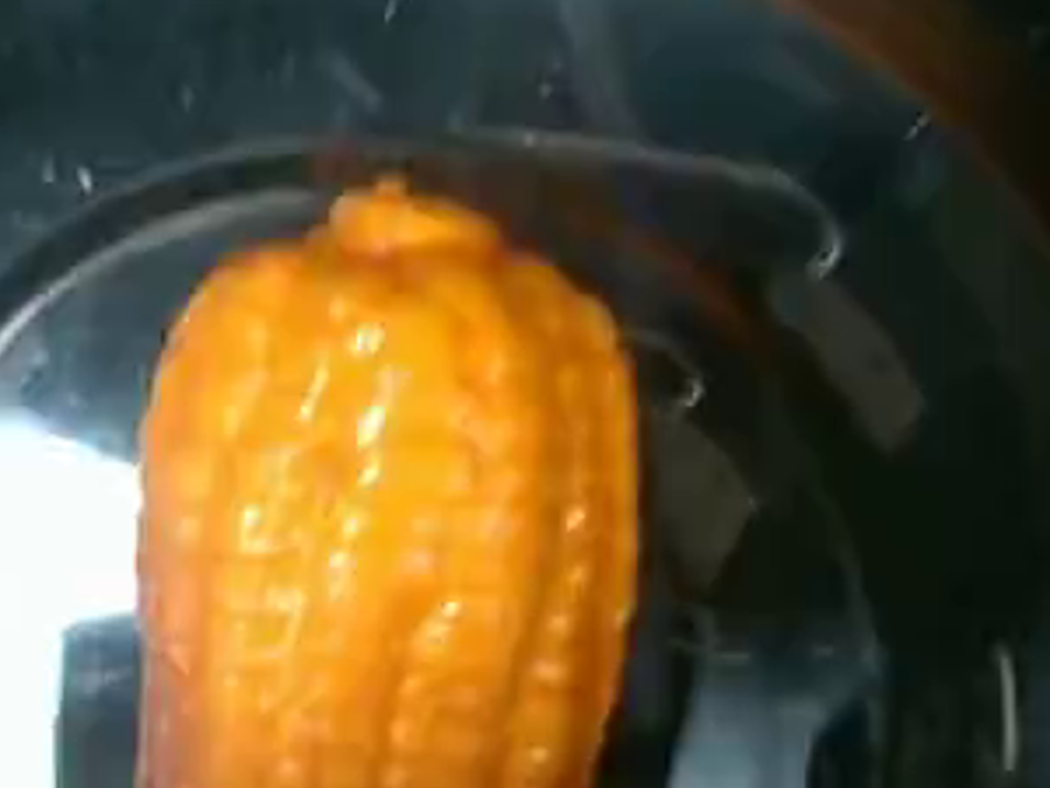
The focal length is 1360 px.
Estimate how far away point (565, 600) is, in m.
0.131
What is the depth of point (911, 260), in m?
0.163
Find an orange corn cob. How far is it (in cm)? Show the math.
Position in the image: (372, 642)
Edge pixels: (145, 678), (616, 705)
Span in the image = √((616 − 145)² + (705 − 678)²) = 472 px
True span ≈ 4.7 cm
Depth = focal length × true span ÷ span in the image = 1360 × 4.7 ÷ 472 = 13.5 cm
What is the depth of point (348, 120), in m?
0.167
